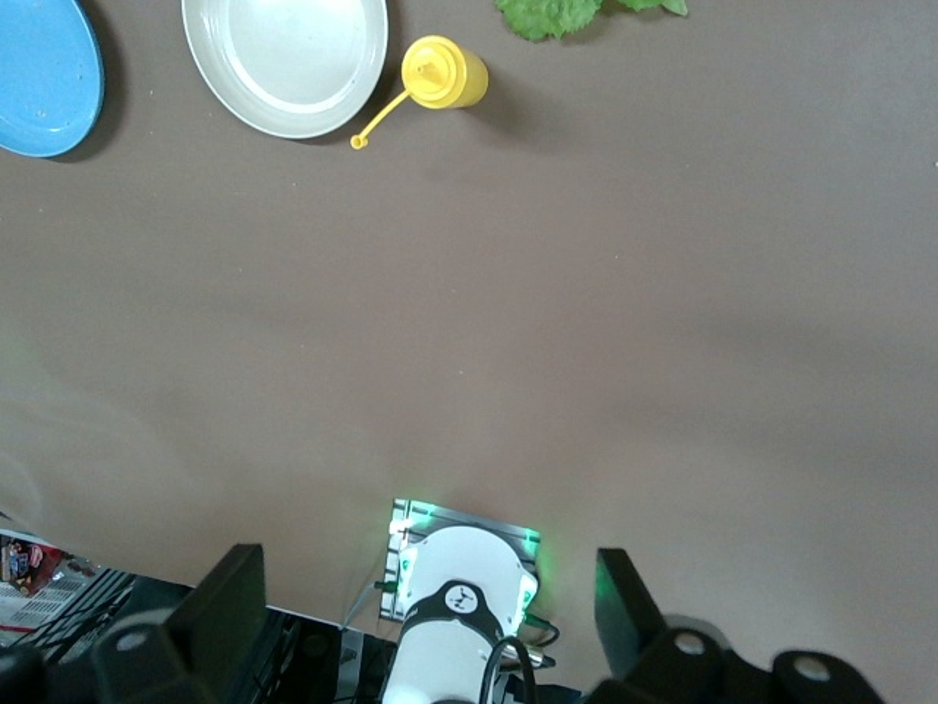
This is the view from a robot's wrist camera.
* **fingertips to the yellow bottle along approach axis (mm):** 257
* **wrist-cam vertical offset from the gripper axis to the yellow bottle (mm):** up: 225
